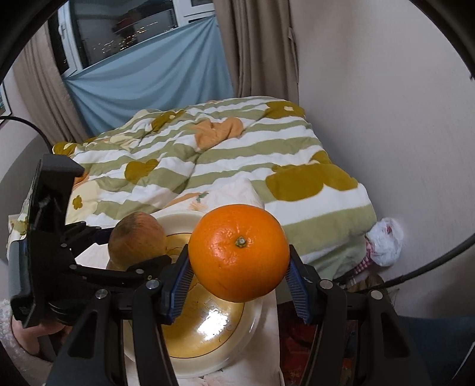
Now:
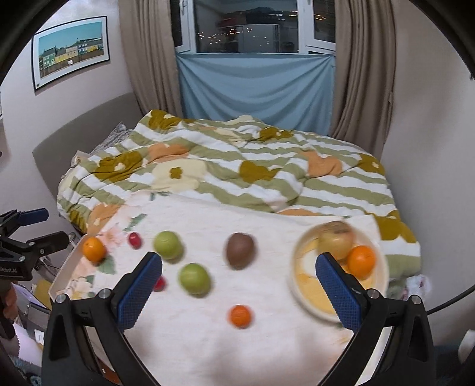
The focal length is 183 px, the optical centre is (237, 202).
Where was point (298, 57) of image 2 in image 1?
[178, 30]
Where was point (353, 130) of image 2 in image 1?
[258, 82]
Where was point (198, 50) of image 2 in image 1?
[85, 66]
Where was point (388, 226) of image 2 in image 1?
[306, 177]
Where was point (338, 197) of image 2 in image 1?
[239, 160]
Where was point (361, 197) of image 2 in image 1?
[270, 150]
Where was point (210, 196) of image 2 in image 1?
[103, 215]
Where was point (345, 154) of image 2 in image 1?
[247, 109]
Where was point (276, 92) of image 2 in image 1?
[166, 74]
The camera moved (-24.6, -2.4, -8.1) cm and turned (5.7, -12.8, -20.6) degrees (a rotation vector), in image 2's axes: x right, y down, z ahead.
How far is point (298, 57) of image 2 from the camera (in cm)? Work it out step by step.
In image 1: (178, 30)
Lens distortion: too large to triangulate
Estimated depth ≈ 97.8 cm
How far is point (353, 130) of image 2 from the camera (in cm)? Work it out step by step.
In image 1: (258, 82)
Lens distortion: too large to triangulate
Estimated depth ≈ 108.7 cm
